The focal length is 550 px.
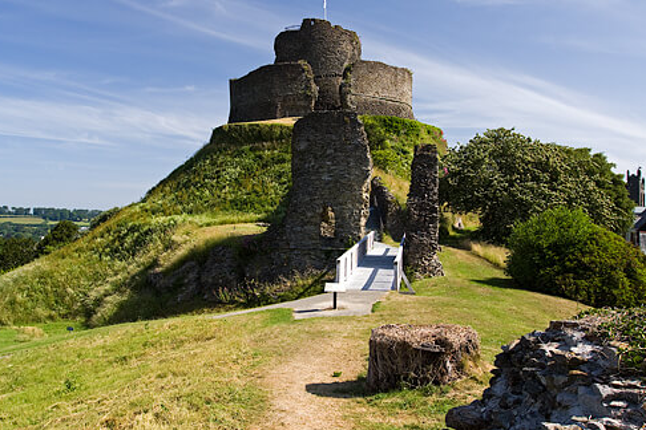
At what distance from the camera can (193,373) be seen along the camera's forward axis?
342 inches

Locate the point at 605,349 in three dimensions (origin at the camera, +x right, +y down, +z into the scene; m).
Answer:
(2.06, 0.99, 4.16)

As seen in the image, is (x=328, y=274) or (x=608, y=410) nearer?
(x=608, y=410)

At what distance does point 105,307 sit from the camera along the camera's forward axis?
857 inches

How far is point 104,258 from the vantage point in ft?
88.6

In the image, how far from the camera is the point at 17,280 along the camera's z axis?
25076 mm

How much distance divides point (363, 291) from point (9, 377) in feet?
29.4

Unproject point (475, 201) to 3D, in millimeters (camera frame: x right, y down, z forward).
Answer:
(7953, -744, 29317)

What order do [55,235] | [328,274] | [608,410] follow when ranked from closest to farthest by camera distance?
[608,410] → [328,274] → [55,235]

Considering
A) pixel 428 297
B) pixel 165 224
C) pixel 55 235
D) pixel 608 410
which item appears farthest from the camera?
pixel 55 235

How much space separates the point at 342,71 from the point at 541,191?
738 inches

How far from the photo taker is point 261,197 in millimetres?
31766

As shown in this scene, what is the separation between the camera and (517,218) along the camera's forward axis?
27.6 m

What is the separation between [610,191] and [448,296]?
2308cm

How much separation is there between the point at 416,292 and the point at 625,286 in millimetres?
7048

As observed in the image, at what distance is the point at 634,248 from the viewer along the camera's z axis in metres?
19.3

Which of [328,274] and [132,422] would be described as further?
[328,274]

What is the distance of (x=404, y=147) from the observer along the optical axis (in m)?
41.2

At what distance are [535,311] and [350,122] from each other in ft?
28.7

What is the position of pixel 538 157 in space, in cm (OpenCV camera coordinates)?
(1178, -318, 3076)

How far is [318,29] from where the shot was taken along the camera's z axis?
41.0m

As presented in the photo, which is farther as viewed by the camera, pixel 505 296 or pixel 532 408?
pixel 505 296

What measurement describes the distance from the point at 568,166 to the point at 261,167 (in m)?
17.9
